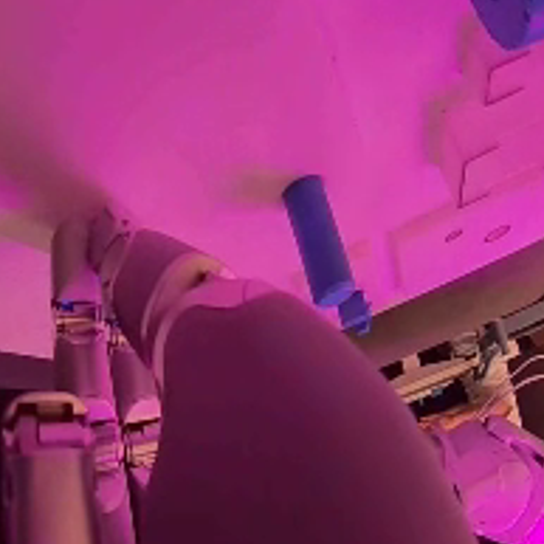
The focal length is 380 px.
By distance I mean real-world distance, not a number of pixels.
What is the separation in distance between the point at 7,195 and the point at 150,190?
0.168 feet

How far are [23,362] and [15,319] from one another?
0.177ft

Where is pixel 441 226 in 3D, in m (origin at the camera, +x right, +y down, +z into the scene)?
(0.106, -0.025, 0.231)

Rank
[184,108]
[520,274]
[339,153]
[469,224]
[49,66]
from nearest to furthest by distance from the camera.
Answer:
[49,66], [184,108], [339,153], [469,224], [520,274]

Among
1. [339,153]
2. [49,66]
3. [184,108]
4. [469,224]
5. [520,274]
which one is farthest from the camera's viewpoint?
[520,274]

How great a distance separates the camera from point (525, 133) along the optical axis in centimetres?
14.6

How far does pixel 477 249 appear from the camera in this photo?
0.290 metres

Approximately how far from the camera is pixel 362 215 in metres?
0.202

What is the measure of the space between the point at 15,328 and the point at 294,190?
0.157m

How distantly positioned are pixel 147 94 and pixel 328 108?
6.2 centimetres

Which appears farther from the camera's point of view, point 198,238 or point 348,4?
point 198,238

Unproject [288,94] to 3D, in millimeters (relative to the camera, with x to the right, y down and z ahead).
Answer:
(6, -47, 122)

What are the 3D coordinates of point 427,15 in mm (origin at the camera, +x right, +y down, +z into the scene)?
(50, -66, 110)

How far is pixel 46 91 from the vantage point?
87 mm

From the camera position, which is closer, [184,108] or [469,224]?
[184,108]

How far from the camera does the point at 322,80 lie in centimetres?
12.2

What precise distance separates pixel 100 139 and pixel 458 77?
0.422 feet

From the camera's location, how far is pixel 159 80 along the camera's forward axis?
0.101 m

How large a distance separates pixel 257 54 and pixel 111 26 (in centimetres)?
4.2

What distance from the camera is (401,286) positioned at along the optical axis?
31.0cm

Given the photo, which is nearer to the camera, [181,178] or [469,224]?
[181,178]

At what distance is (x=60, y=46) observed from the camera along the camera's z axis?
0.263ft

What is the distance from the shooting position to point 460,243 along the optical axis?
264 millimetres
